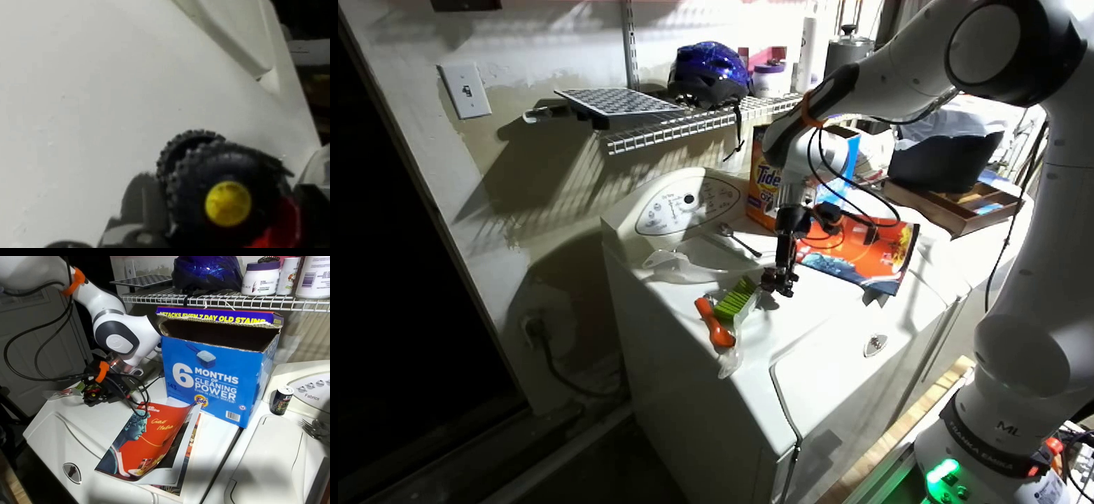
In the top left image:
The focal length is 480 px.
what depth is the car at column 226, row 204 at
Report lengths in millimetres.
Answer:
142 mm
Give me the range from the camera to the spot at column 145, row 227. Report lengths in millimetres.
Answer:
132 mm
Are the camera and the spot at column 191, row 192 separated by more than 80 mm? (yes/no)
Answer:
yes
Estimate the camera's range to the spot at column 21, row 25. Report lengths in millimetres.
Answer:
154 mm
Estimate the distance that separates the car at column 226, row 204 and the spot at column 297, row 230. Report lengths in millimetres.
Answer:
22 mm
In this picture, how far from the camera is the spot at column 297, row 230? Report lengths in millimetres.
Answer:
143 mm
